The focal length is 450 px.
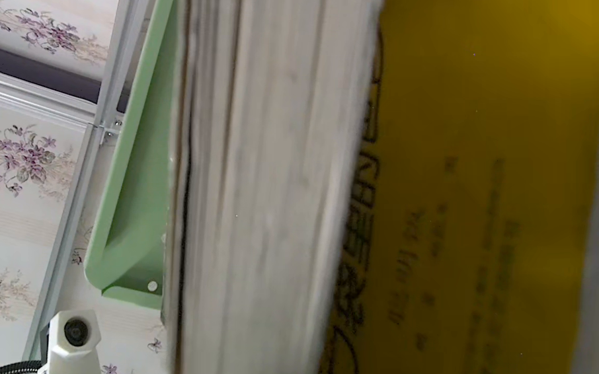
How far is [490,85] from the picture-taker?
0.299 feet

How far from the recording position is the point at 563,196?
76 millimetres

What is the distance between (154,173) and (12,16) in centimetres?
56.6

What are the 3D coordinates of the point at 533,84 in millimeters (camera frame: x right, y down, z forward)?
(38, -16, 83)

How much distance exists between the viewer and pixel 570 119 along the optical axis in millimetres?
77

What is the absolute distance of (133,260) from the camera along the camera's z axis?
267 millimetres

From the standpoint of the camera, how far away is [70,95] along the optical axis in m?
0.772

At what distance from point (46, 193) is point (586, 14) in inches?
32.27

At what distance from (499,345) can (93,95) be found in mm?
848

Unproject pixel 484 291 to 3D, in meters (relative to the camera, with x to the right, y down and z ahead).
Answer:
(0.031, 0.017, 0.087)

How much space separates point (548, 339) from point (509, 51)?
46 millimetres

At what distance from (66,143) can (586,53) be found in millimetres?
831

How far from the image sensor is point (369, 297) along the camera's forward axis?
117 mm

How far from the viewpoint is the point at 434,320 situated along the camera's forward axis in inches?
3.80

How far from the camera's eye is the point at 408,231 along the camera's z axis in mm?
108

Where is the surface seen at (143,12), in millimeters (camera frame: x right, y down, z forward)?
(-169, -176, 449)

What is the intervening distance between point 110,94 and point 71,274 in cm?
31.0

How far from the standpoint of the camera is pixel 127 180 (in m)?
0.258
